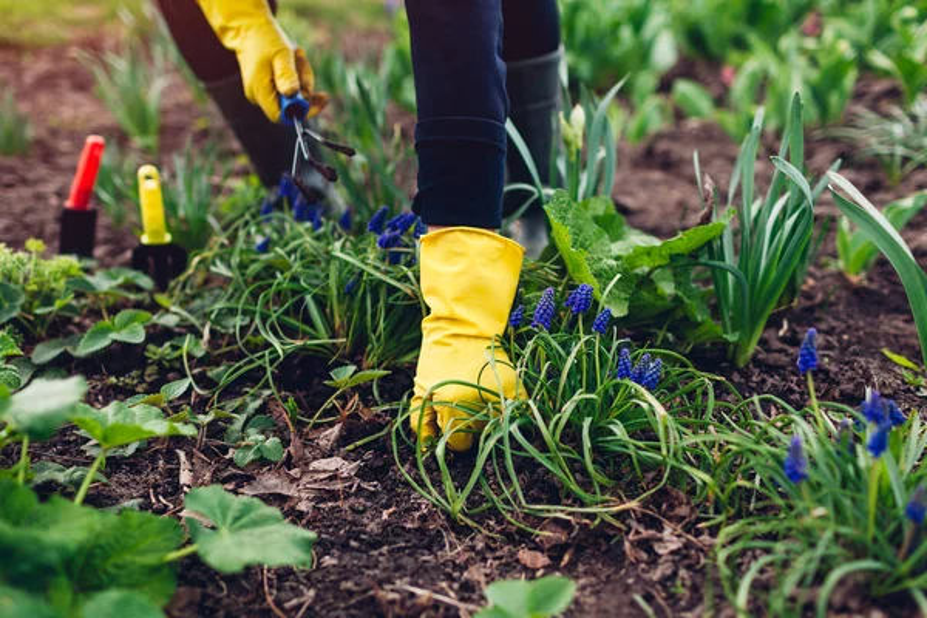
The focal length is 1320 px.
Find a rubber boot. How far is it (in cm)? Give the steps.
Position in the image: (536, 136)
Opposite edges: (527, 255), (538, 56)
Span in the image = √((538 − 527)² + (255 − 56)²) = 199 px
Physical span ≈ 30.0 cm
Depth = focal length × physical span / span in the image = 1320 × 30.0 / 199 = 199.0 cm
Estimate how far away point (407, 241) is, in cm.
178.4
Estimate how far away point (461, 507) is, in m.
1.503
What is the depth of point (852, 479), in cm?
136.7
